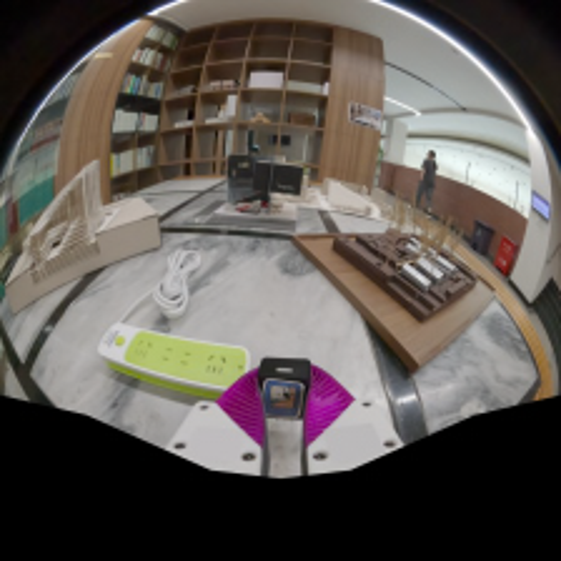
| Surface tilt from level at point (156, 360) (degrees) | 0 degrees |
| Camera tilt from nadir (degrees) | 57 degrees |
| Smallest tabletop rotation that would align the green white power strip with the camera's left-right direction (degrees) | 2 degrees |
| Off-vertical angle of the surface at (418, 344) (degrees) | 90 degrees |
